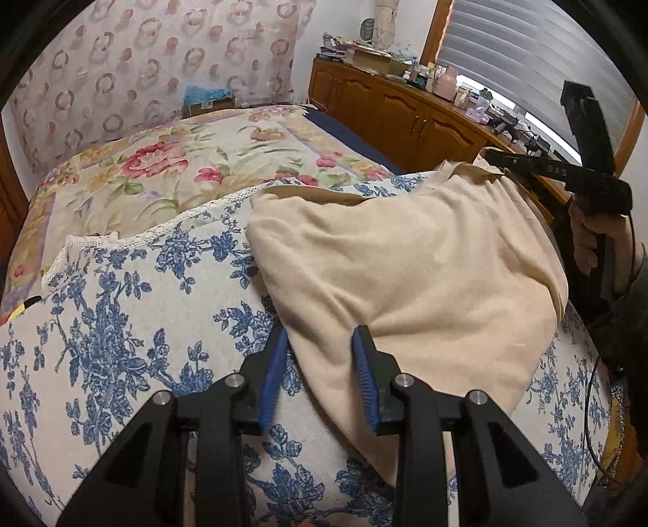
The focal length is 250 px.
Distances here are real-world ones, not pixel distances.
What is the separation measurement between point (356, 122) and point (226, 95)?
0.941m

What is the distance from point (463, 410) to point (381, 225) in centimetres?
11.3

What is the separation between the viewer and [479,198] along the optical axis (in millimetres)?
176

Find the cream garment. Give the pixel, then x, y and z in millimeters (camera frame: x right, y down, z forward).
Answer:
(404,263), at (47, -3, 136)

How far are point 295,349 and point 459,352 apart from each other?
9.0 centimetres

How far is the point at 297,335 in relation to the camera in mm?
122

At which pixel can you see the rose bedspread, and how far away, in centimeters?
(162,170), 64.6 centimeters

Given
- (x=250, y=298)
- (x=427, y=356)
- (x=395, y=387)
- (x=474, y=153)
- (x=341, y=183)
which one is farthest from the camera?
(x=474, y=153)

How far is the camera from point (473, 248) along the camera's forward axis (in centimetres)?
14.9

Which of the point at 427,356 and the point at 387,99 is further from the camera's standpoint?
the point at 387,99

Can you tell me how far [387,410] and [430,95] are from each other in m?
1.638

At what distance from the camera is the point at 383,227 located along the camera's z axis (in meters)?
0.148

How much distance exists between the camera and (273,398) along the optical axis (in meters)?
0.083

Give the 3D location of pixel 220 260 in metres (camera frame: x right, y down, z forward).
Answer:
(-0.066, -0.006, 0.153)

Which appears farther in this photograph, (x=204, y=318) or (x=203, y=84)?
(x=203, y=84)

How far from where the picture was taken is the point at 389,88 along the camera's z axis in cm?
118.4

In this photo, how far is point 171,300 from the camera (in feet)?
0.423

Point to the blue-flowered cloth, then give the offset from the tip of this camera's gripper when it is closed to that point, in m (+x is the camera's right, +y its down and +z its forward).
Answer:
(122, 325), offset (-0.120, -0.001, -0.019)

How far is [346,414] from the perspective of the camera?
100mm

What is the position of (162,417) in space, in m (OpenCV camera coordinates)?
(-0.049, 0.045, 0.055)
